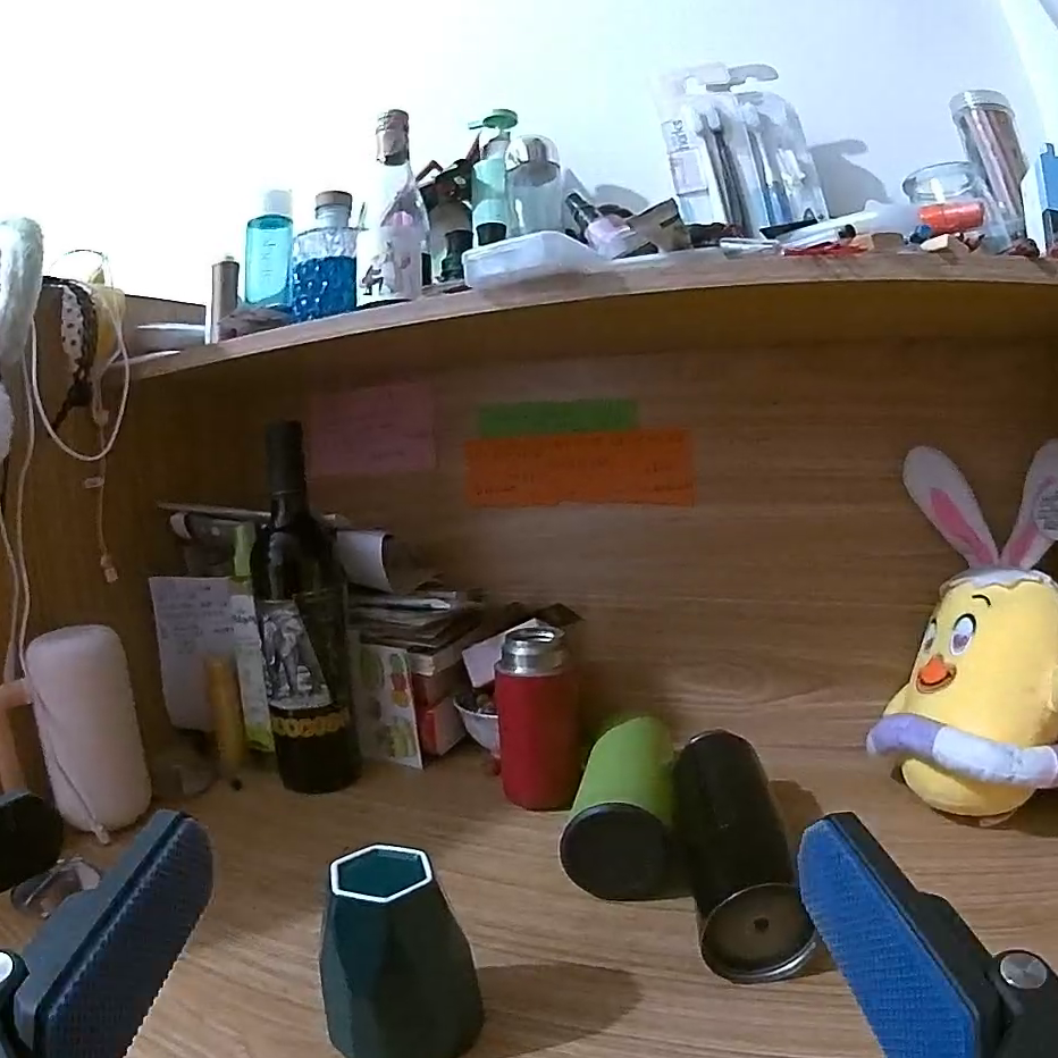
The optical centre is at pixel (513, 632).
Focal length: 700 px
### Report x, y, z in cm for the yellow chick plush, relative to the camera, with axes x right, y down, z forward.
30.0, 6.7, 37.1

### From the gripper camera's point of view, where exactly is the black tumbler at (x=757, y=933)? Please answer with x, y, z in cm using the axes x right, y down, z forward.
12.6, 15.2, 30.5

### Determine the 3D coordinates of the wine bottle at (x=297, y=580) in the camera frame, defined as x right, y down, z forward, and express them in cm.
-15.4, -3.3, 51.6

